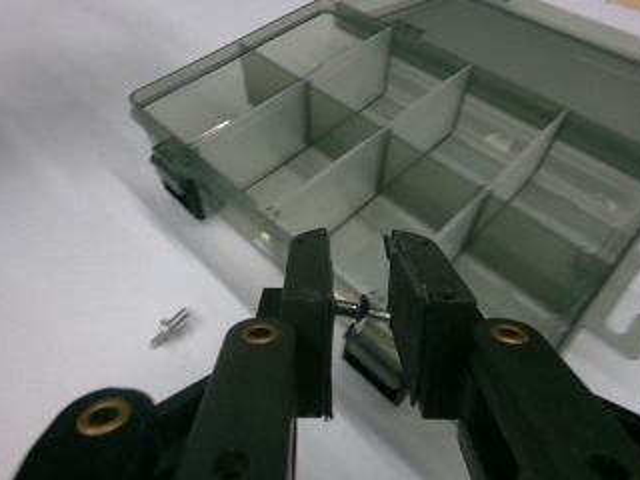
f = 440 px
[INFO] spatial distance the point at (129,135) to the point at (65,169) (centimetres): 3.8
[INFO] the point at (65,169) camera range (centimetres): 22.6
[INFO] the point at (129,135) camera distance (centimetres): 24.1
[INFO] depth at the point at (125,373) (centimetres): 16.4
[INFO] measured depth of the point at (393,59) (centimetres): 23.7
